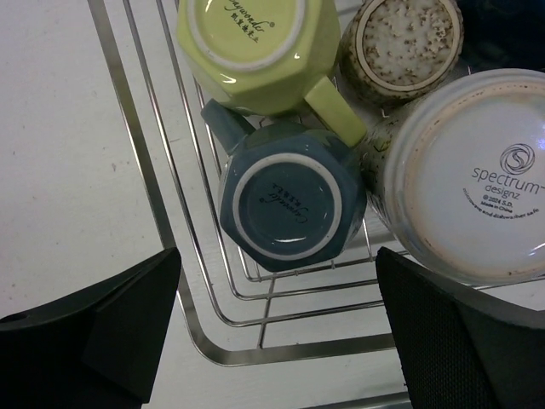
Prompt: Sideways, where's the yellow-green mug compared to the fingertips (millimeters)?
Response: 6 mm left.

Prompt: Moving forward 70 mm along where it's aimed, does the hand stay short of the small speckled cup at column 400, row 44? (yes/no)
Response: Yes.

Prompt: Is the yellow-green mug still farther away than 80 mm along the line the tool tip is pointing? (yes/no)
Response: No.

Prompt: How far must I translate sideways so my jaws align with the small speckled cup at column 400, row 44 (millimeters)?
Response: 72 mm right.

